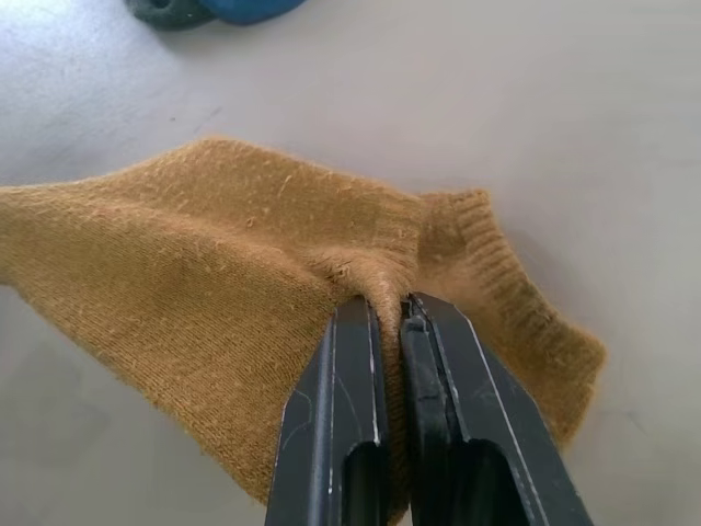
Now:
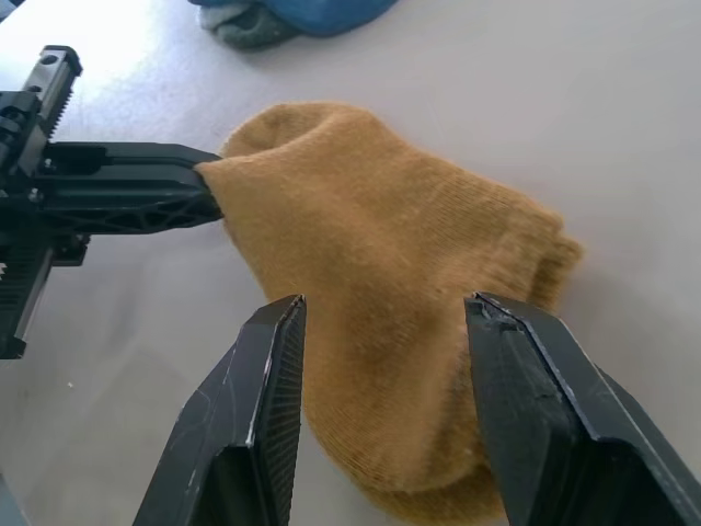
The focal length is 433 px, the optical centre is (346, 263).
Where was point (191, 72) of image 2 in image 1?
[102, 46]
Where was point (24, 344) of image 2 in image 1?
out of view
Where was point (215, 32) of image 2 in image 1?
[128, 4]
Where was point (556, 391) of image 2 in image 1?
on the gripper
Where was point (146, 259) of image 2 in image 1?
hidden
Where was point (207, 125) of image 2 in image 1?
[117, 109]
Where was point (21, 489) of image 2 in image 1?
out of view
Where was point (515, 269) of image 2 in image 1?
moved
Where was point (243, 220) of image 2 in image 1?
moved
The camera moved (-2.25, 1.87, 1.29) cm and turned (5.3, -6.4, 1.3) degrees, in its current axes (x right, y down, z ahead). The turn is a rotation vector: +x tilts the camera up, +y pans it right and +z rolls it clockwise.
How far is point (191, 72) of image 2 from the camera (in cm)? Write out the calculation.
In image 1: (102, 46)
Lens distortion: small
With the camera's turn undone = (102, 46) rotated by (-5.3, 6.4, -1.3) degrees = (166, 108)
Parallax in y = 108 − 72 = 36 px
Pixels from centre = 108 − 263 = -155 px
Depth = (focal length × move down − pixels from centre × move ahead) ÷ parallax = (433 × 1.87 − (-155) × 1.29) ÷ 36 = (809.71 − (-199.95)) ÷ 36 = 1009.66 ÷ 36 = 28.0 cm
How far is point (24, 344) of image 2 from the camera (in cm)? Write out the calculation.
In image 1: out of view, so can't triangulate
Depth by eye ≈ 15.0 cm
